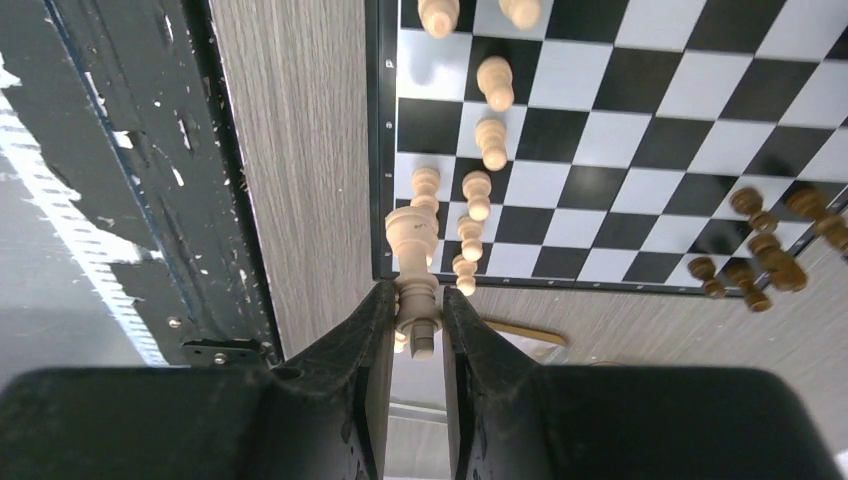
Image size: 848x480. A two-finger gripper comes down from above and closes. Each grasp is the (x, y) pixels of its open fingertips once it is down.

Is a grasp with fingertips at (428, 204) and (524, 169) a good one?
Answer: Yes

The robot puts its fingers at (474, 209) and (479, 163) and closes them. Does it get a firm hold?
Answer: Yes

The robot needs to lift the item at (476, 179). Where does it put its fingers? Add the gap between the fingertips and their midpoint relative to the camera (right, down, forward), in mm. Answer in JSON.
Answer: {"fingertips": [[447, 180], [505, 194]], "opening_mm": 34, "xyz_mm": [28, -30, 239]}

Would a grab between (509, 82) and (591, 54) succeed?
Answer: No

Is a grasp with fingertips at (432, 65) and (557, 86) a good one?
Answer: Yes

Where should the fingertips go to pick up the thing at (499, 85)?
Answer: [[455, 87], [534, 62]]

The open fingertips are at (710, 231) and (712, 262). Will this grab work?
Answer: No

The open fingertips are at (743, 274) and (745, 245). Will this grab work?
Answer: No

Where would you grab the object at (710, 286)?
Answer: [[680, 291], [726, 249]]

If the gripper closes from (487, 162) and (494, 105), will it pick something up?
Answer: Yes

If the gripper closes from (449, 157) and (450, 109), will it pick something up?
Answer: No

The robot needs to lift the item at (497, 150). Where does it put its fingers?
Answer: [[443, 130], [538, 136]]

